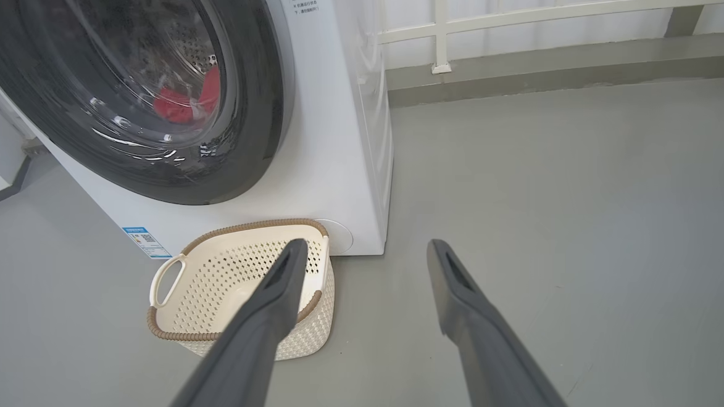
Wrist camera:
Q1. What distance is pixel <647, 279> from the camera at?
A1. 48.8 centimeters

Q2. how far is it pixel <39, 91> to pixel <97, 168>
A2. 13.4 centimeters

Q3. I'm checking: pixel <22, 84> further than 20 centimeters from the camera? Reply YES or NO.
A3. YES

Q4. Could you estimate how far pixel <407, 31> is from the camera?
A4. 106.5 centimeters

